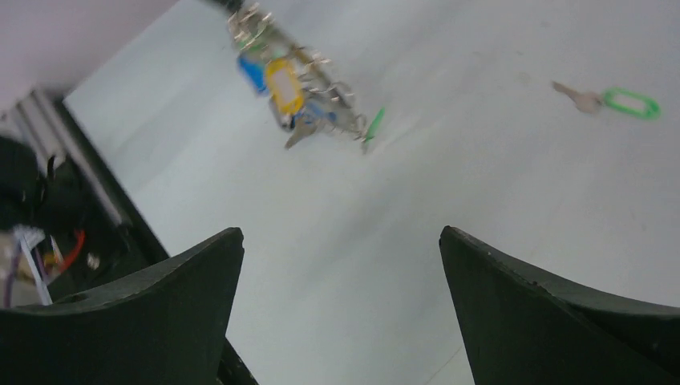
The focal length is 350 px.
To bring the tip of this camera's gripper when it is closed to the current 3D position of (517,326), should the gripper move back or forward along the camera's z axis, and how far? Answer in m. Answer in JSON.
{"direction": "back", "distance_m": 0.065}

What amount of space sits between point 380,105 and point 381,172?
90mm

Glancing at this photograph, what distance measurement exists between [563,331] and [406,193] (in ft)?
0.98

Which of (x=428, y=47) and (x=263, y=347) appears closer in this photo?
(x=263, y=347)

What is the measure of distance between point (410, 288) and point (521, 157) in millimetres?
174

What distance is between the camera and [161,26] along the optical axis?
0.58m

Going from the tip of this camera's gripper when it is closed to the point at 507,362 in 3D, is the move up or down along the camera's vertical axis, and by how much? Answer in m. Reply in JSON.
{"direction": "down", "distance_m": 0.027}

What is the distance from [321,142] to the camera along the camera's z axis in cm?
41.4

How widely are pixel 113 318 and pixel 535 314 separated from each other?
3.43 inches

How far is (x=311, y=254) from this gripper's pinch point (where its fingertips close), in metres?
0.22

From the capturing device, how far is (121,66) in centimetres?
56.6

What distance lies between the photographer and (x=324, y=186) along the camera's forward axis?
391mm

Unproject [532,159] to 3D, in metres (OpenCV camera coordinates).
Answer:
(0.192, -0.035, 0.346)

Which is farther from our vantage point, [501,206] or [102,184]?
[102,184]

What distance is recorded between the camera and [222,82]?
0.49 metres

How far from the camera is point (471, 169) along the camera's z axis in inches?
14.06

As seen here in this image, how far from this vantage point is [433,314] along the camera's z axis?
31.3 cm

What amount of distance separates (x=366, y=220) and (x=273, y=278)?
114 mm

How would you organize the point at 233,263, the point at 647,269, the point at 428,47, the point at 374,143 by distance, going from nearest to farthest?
the point at 233,263
the point at 647,269
the point at 374,143
the point at 428,47

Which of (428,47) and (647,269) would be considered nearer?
(647,269)

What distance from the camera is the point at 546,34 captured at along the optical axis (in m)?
0.40

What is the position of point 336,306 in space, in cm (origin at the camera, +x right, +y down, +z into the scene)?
(-0.6, 11.0, 33.6)

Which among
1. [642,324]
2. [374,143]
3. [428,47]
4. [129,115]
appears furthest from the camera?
[129,115]

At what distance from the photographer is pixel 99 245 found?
42.2 centimetres

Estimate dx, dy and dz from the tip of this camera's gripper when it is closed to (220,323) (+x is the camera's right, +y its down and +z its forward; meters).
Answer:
(-0.042, 0.028, -0.029)

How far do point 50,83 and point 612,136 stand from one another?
2.744 ft

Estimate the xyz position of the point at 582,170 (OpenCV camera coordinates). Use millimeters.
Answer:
(232, -23, 330)
